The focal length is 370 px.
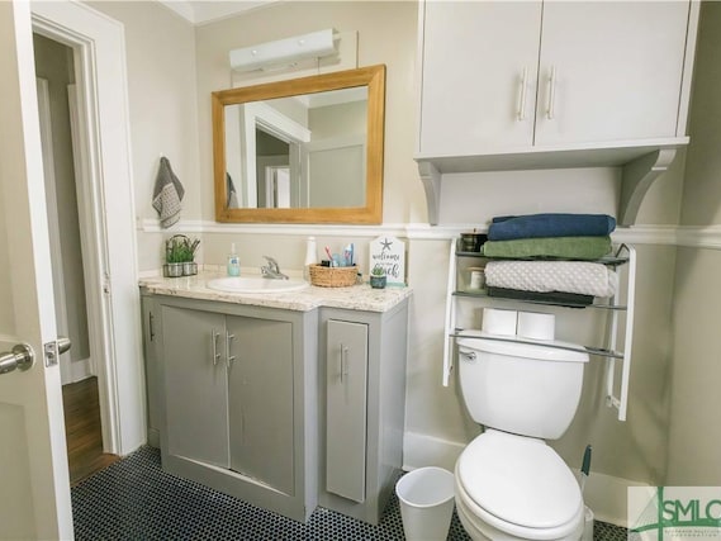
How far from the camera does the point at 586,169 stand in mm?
1482

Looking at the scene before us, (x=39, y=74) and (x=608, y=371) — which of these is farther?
(x=39, y=74)

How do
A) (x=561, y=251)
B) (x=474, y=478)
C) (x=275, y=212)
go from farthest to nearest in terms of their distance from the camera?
(x=275, y=212), (x=561, y=251), (x=474, y=478)

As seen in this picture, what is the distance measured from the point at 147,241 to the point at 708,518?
2493mm

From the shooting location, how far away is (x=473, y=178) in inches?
64.0

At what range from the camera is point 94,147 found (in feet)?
5.49

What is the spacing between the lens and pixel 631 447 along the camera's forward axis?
1542 mm

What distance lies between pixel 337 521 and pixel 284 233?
1392mm

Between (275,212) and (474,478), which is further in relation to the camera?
(275,212)

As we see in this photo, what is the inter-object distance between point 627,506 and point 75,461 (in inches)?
101

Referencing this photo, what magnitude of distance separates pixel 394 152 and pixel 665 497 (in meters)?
1.75

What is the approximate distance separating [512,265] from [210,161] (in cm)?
178

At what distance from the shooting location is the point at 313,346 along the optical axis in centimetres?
146

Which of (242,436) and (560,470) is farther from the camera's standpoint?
(242,436)

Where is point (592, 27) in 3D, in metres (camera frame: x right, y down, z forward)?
(0.72, -0.76, 1.17)

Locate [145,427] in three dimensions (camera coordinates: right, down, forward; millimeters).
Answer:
(-1184, 862, 1988)

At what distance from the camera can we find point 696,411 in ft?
4.10

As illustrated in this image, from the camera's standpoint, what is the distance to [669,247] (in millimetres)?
1424

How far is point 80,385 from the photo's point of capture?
2635 mm

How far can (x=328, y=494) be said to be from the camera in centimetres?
156

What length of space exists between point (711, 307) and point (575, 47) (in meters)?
0.93

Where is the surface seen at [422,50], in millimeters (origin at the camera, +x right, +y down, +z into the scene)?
(224, -805, 1348)

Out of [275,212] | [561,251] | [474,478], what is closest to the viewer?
[474,478]
